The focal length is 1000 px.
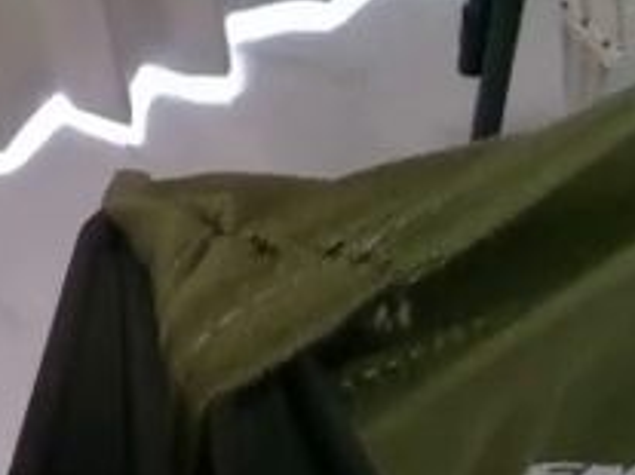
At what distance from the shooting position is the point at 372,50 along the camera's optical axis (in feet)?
5.217

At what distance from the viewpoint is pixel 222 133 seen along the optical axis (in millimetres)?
1483

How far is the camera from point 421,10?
64.98 inches

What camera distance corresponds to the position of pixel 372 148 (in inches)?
56.98

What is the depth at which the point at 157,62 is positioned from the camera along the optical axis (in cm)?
150.3

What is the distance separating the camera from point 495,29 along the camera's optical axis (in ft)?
2.784

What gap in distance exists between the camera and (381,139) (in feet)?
4.808

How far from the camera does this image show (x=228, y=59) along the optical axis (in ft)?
5.070

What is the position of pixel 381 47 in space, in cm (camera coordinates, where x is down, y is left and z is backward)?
(-29.3, -9.0, -159.4)

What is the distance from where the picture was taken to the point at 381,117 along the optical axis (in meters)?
1.496
